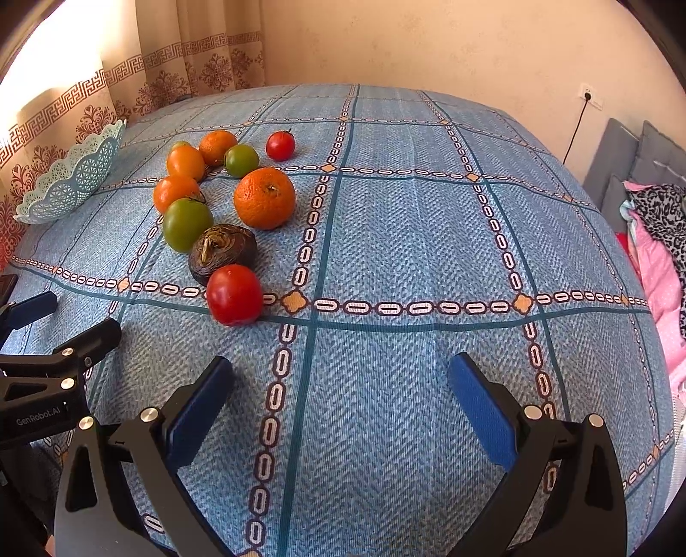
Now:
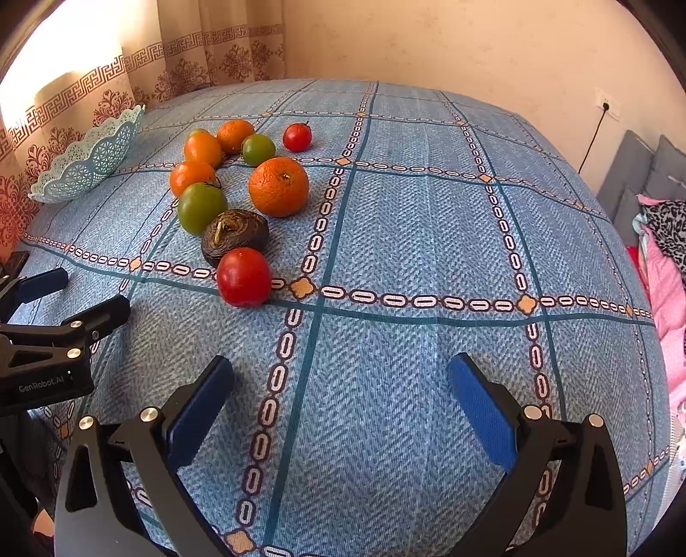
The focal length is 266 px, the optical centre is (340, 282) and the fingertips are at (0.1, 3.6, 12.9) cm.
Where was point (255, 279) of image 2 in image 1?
[246, 296]
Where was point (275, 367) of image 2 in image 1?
[272, 385]
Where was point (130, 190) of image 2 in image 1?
[114, 208]
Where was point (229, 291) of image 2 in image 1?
[220, 310]
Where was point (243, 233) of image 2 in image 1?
[230, 249]
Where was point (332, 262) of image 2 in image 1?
[324, 274]
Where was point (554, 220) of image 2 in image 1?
[544, 215]
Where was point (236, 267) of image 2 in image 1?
[226, 286]
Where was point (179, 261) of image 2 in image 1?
[167, 280]
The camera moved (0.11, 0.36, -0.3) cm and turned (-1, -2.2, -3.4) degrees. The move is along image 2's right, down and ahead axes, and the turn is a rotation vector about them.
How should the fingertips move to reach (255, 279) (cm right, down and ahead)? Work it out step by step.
Same point in image 1: (246, 296)
Lens distortion: small
With the camera's turn undone = (246, 296) rotated by (1, 2.2, 3.4) degrees = (257, 286)
Parallax in y = 286 − 279 = 7 px, too small to triangulate
Depth ≈ 11.6 cm
Right of the camera ≈ -3.9 cm
Down from the camera ≈ -0.1 cm
Offset = (right, down, depth) − fingertips = (-3.9, -0.1, 11.6) − (0.1, 3.6, 12.9) = (-4.0, -3.7, -1.3) cm
Between the fingers? no
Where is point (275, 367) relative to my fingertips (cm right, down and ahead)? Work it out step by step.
Same point in image 1: (272, 385)
Lens distortion: small
With the camera's turn undone = (272, 385) rotated by (1, 2.2, 3.4) degrees = (277, 375)
Parallax in y = 375 − 367 = 8 px, too small to triangulate
Depth ≈ 11.3 cm
Right of the camera ≈ -2.9 cm
Down from the camera ≈ 3.8 cm
Offset = (right, down, depth) − fingertips = (-2.9, 3.8, 11.3) − (0.1, 3.6, 12.9) = (-3.0, 0.2, -1.6) cm
Between the fingers? maybe
